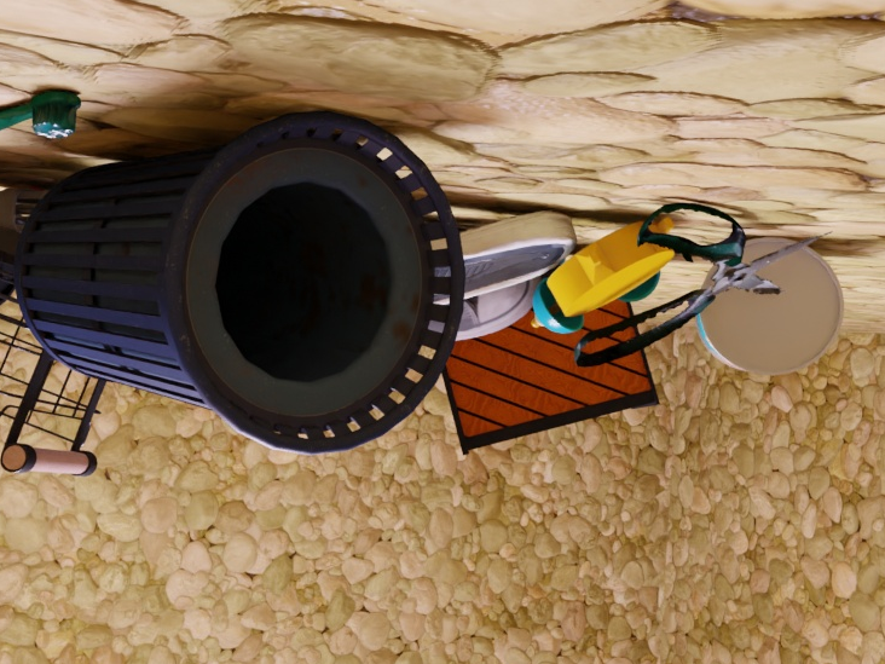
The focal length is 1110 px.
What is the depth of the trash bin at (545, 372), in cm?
101.4
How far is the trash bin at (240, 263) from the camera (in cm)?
55.3
